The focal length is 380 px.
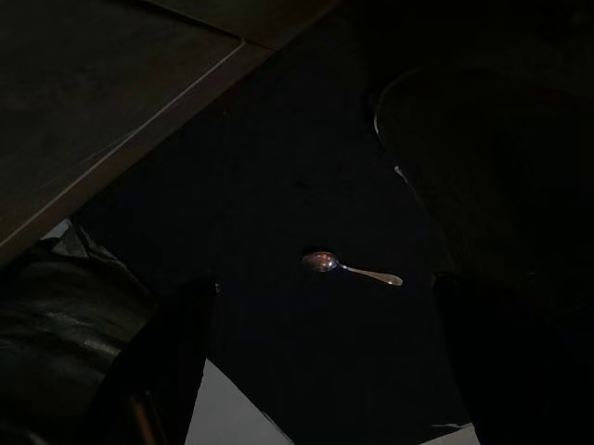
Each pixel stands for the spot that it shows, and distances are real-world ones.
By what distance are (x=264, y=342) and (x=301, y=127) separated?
31.9 cm

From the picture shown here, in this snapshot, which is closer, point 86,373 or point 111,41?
point 111,41

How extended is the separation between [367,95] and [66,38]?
35.0 centimetres

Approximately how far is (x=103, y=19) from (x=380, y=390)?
2.000 ft

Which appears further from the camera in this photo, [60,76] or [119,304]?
[119,304]

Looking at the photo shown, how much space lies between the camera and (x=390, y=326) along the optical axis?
21.71 inches

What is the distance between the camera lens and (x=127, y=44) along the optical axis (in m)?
0.169

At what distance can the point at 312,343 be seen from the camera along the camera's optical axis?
1.858 feet

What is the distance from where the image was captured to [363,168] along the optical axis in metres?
0.469

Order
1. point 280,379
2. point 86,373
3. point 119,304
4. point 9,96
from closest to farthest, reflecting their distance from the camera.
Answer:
1. point 9,96
2. point 86,373
3. point 119,304
4. point 280,379

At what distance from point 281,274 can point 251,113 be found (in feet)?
0.709

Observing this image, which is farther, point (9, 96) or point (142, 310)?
point (142, 310)

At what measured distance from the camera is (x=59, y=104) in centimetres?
17.9

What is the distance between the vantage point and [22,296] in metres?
0.455

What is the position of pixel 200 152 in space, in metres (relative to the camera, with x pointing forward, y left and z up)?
(0.463, 0.124, 0.085)

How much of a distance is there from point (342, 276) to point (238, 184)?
0.186m

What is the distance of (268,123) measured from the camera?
45.0 cm

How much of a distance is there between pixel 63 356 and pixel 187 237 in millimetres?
195

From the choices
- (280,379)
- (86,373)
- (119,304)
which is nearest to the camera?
(86,373)

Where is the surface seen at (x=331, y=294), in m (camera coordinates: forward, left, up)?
(0.532, -0.042, -0.101)

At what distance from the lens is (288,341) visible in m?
0.565

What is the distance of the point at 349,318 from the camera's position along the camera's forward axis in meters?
0.547

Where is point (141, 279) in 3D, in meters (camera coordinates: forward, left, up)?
(0.534, 0.225, -0.081)
